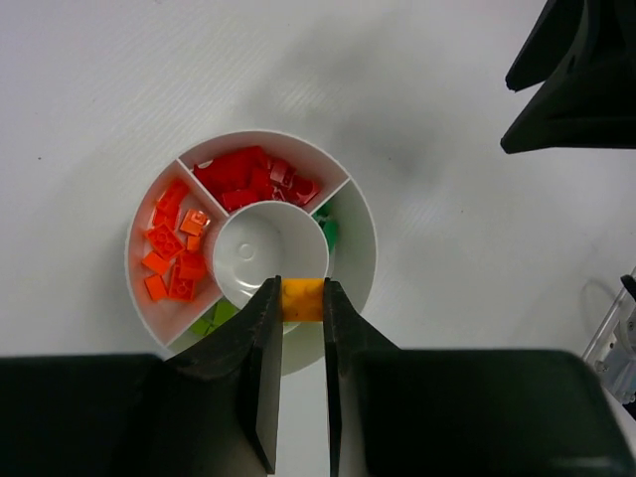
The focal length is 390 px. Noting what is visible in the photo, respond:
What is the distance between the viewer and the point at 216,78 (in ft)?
1.01

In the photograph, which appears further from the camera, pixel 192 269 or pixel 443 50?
pixel 443 50

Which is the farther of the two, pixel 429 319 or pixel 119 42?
pixel 429 319

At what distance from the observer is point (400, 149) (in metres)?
0.36

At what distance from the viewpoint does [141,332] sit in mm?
289

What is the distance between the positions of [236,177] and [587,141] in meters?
0.21

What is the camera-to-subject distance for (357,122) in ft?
1.14

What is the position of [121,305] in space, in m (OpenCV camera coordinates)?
(-0.147, 0.049, 0.285)

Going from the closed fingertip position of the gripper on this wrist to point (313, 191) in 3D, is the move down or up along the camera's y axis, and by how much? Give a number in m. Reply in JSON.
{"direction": "up", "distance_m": 0.052}

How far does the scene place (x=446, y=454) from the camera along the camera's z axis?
2.9 centimetres

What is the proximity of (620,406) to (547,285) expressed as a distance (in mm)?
181

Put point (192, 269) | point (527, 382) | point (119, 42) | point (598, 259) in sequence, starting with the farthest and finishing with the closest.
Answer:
point (598, 259), point (119, 42), point (192, 269), point (527, 382)

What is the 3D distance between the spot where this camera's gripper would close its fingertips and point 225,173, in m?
0.14

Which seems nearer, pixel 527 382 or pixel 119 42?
pixel 527 382

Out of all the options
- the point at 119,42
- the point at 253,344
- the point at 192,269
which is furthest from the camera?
the point at 119,42

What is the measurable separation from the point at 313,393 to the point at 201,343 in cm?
27.5

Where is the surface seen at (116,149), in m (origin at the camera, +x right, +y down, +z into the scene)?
(-0.150, -0.065, 0.283)

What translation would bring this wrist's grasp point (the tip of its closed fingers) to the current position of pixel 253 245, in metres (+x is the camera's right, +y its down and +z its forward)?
(-0.044, -0.013, 0.145)

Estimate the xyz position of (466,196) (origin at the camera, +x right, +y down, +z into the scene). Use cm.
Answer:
(14.6, -4.3, 39.1)

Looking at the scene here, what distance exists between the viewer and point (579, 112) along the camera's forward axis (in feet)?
0.66

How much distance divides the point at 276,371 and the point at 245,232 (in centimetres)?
19.7

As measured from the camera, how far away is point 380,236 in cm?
35.8

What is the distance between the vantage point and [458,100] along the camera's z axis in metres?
0.39

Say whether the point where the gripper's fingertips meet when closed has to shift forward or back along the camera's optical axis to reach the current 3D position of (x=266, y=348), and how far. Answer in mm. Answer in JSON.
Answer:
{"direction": "back", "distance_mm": 61}

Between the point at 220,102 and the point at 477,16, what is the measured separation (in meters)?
0.28

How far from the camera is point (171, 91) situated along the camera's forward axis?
29.6 centimetres
